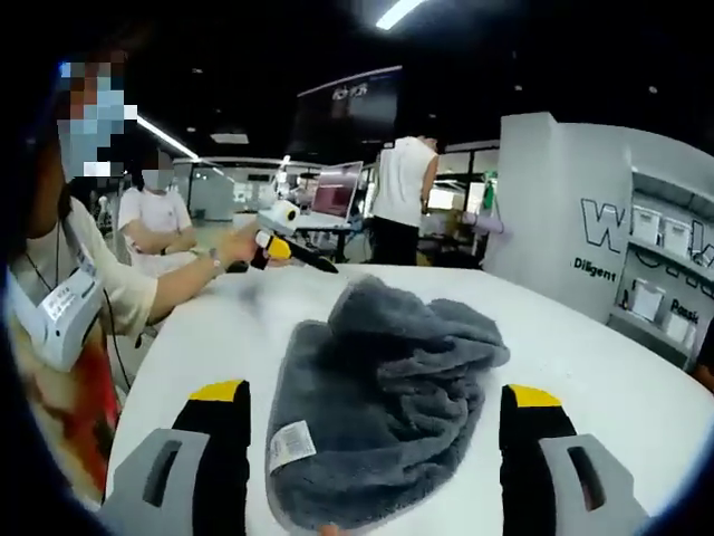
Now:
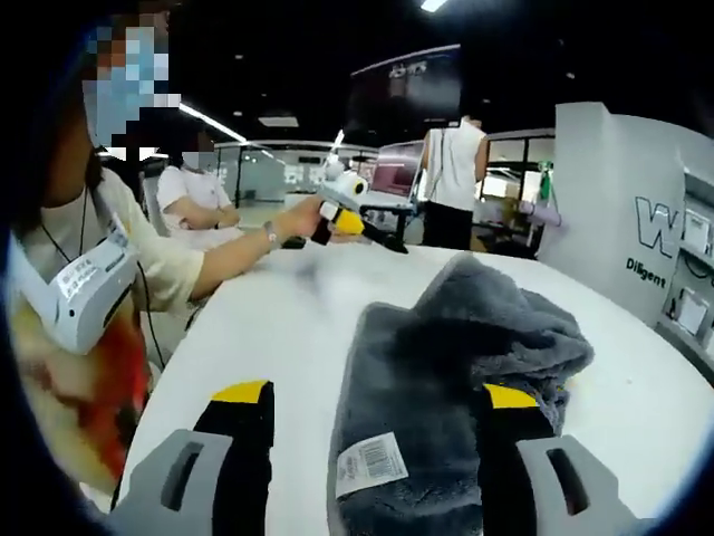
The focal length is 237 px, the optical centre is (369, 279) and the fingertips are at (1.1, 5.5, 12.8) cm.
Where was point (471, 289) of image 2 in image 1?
[369, 305]
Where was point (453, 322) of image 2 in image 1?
[360, 334]
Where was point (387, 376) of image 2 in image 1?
[312, 382]
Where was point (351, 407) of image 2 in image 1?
[282, 407]
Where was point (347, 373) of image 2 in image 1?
[279, 382]
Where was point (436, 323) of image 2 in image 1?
[348, 335]
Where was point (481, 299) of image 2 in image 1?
[379, 314]
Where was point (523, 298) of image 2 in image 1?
[429, 309]
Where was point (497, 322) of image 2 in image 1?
[396, 332]
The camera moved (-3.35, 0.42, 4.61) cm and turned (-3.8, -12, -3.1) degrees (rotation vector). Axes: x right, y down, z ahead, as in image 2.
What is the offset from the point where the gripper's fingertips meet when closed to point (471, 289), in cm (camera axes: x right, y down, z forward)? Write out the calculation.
Same point in image 1: (369, 305)
Lens distortion: too large to triangulate
Depth ≈ 16.9 cm
Right of the camera ≈ 7.8 cm
Down from the camera ≈ 0.8 cm
From the fingertips = (right, down, depth) − fingertips = (7.8, 0.8, 16.9) − (1.1, 5.5, 12.8) = (6.7, -4.7, 4.1) cm
Between the fingers? no
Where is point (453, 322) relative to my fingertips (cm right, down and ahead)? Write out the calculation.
Same point in image 1: (360, 334)
Lens distortion: too large to triangulate
Depth ≈ 18.3 cm
Right of the camera ≈ 6.8 cm
Down from the camera ≈ 3.5 cm
From the fingertips = (right, down, depth) − fingertips = (6.8, 3.5, 18.3) − (1.1, 5.5, 12.8) = (5.7, -2.0, 5.5) cm
Between the fingers? no
